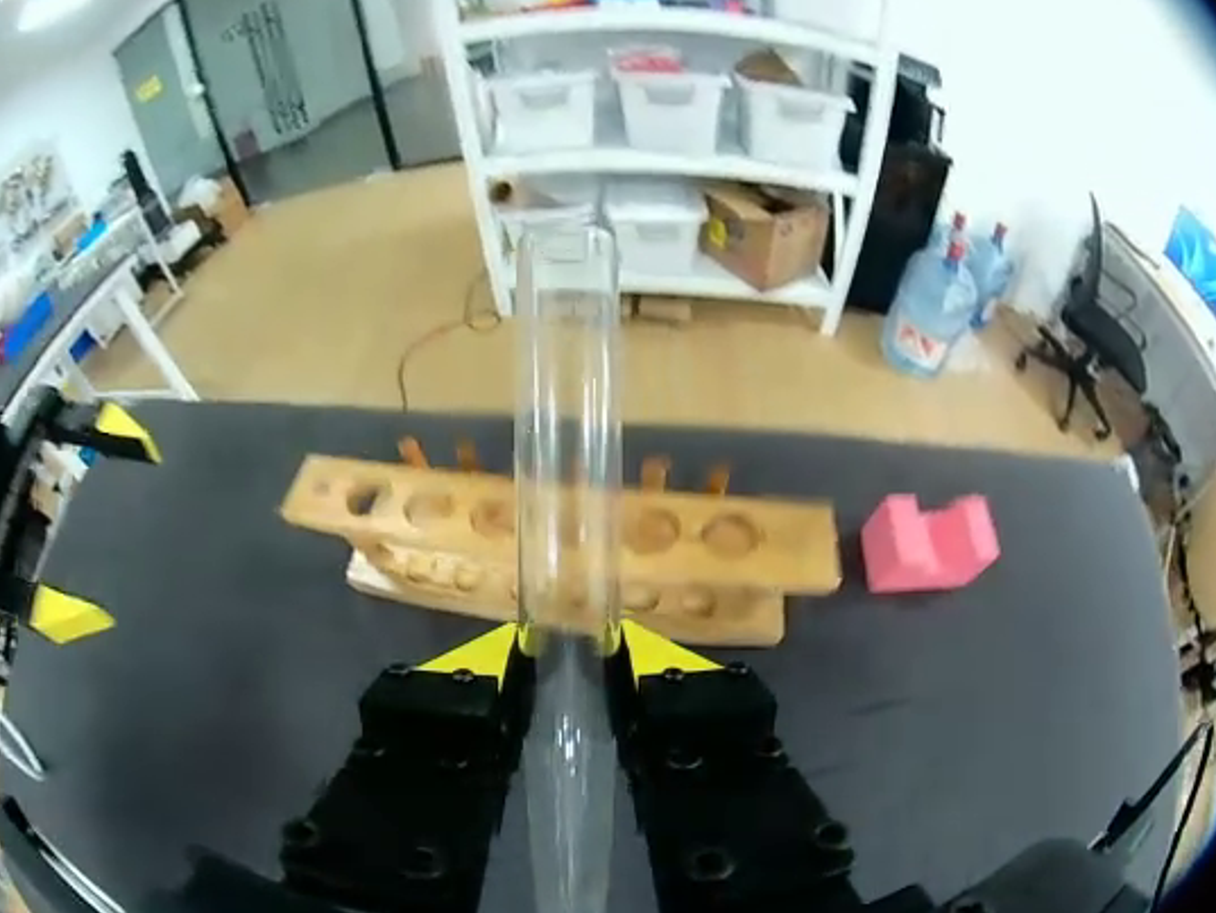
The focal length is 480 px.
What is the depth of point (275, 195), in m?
2.881
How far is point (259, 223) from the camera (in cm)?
267.9
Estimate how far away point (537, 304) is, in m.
0.101
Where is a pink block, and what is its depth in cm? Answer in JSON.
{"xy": [940, 549], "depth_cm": 22.4}
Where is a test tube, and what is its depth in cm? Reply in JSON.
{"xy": [567, 309], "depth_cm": 9.9}
